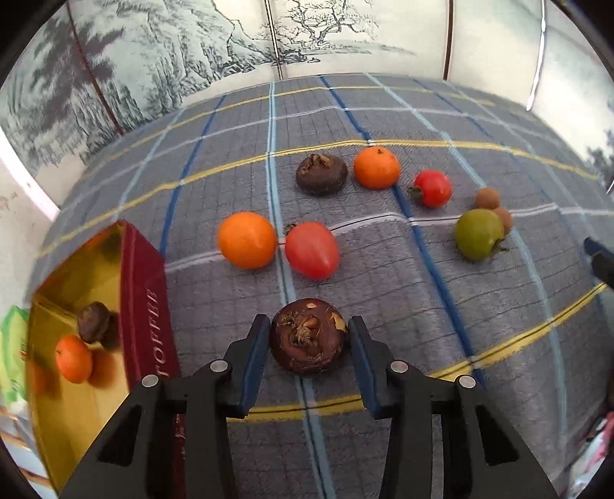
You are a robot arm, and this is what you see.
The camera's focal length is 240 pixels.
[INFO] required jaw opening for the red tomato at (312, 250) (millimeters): 29
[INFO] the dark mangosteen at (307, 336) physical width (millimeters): 39
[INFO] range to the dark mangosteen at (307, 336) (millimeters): 106
